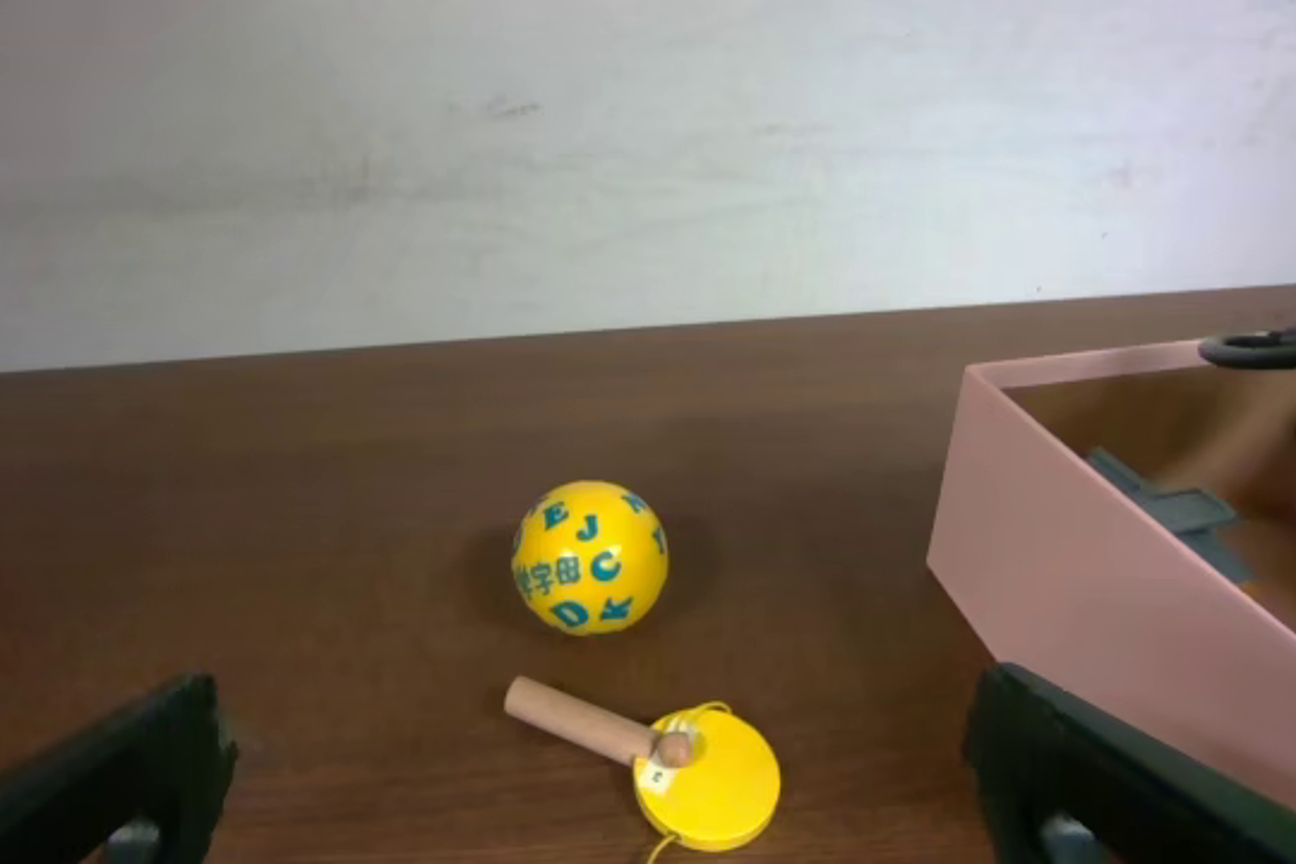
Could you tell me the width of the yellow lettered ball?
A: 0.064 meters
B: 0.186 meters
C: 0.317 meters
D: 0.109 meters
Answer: A: 0.064 meters
